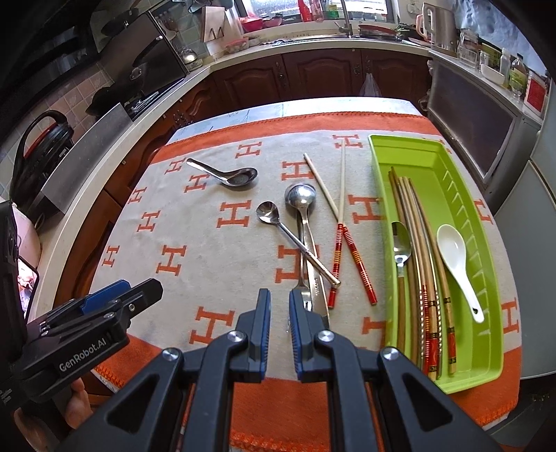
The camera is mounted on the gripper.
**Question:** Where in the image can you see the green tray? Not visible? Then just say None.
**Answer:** (444, 164)

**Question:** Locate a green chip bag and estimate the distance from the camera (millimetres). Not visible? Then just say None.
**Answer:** None

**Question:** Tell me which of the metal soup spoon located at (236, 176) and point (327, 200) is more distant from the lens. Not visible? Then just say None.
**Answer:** the metal soup spoon located at (236, 176)

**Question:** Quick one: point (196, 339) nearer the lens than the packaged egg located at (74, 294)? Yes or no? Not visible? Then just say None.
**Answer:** None

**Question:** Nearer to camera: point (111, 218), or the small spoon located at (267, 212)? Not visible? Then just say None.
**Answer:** the small spoon located at (267, 212)

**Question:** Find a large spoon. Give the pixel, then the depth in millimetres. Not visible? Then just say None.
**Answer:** (300, 198), 257 mm

